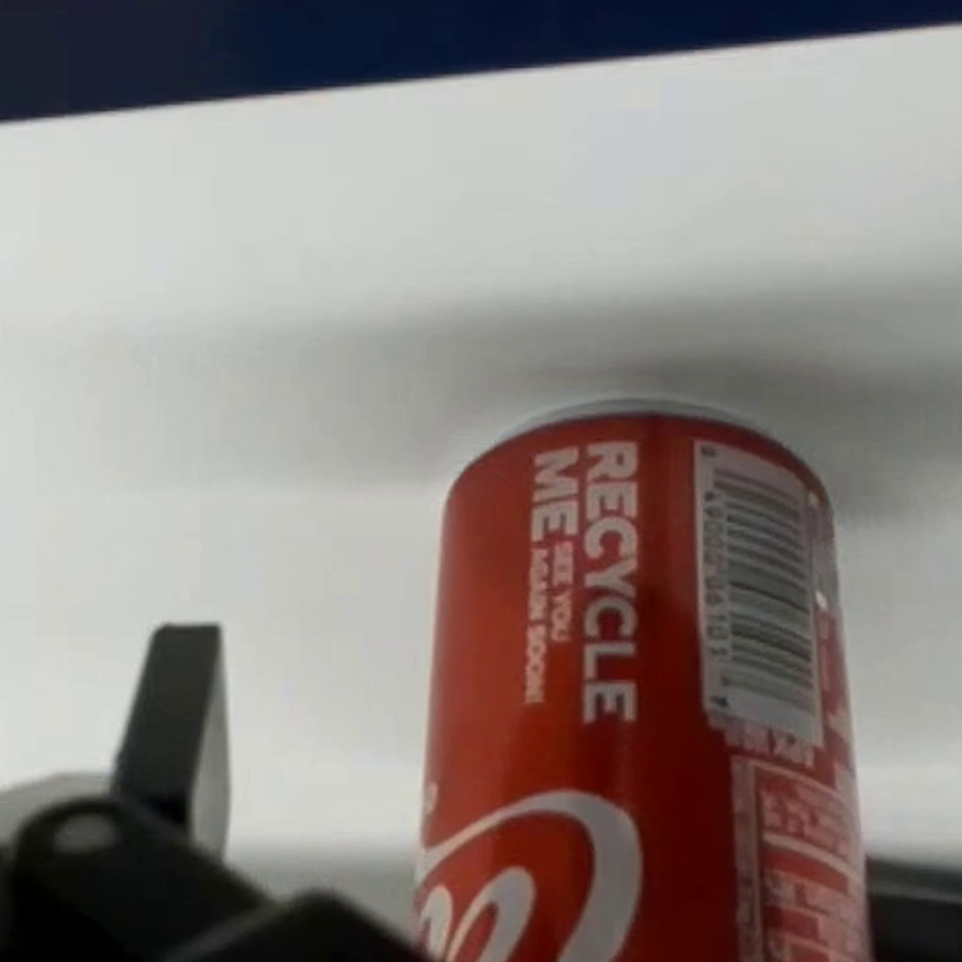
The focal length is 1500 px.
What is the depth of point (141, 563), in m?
0.259
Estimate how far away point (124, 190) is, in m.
0.181
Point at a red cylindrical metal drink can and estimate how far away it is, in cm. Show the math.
Location: (641, 684)
Opposite edges: (429, 718), (847, 702)
Size in pixels = sqrt((847 - 429)^2 + (718 - 702)^2) = 418 px
True size ≈ 5.3 cm
Depth = focal length * true size / size in pixels = 1500 * 5.3 / 418 = 19.0 cm
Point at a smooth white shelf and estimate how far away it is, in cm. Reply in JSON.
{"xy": [169, 277], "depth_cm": 19.4}
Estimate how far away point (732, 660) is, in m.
0.184
